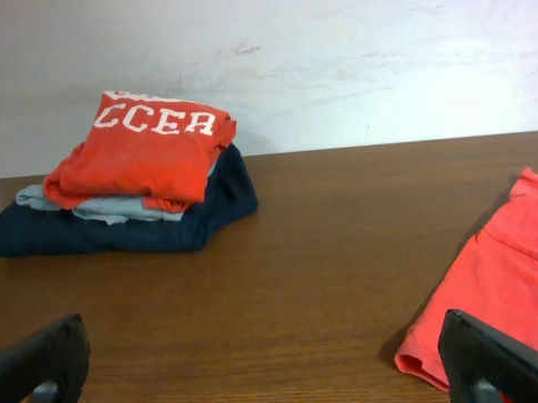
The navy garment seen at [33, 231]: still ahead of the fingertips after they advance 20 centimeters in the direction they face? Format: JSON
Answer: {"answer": true}
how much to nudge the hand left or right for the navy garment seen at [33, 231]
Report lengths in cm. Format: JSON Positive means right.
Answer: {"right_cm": -26.6}
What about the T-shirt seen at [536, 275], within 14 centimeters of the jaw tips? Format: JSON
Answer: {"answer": false}
